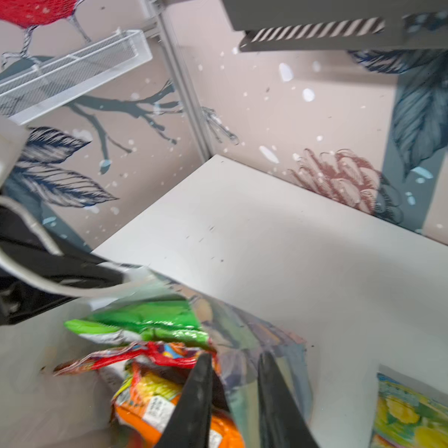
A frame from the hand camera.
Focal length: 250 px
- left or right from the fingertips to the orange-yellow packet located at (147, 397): Left
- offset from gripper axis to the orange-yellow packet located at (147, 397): Left: 75 millimeters, down: 135 millimeters
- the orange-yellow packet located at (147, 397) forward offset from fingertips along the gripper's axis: 67 millimeters
